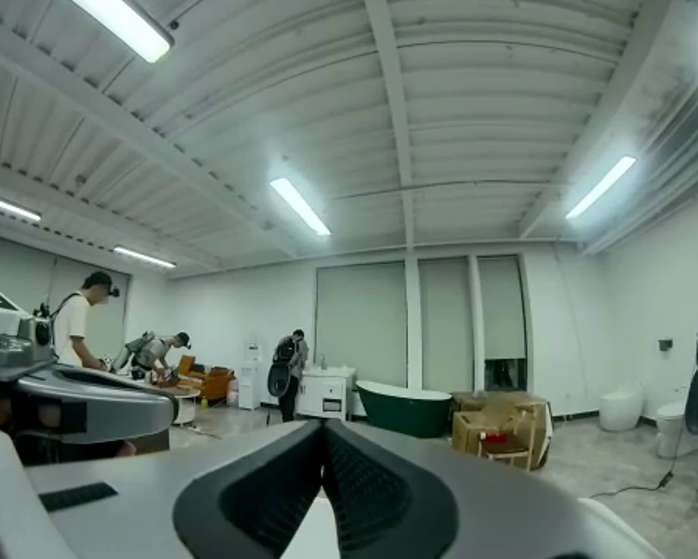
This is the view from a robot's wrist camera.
Work out how far the point at 208,244 is from the camera's viewpoint. Give it in cm. Spell it out.
four hundred four centimetres
Work out how far the point at 385,317 is from the camera's viewpoint. Give it in cm. Spell it out.
three hundred eighty-three centimetres
Work out how far the point at 141,283 is from the camera's viewpoint. Give it in cm. Spell it out.
four hundred fifty-eight centimetres
Work out how far the point at 331,314 is from the camera's viewpoint. Give it in cm. Spell it out.
four hundred seven centimetres
Work out how far the point at 193,438 is from the camera's viewpoint. Give it in cm. Spell it out.
two hundred ten centimetres
Work out how far the point at 404,312 is from the camera's viewpoint. Give it in cm. Spell it out.
three hundred seventy-seven centimetres
Please tell me the depth of the point at 216,269 as seen from the camera. Give it in cm. Spell it out.
four hundred seventy-one centimetres
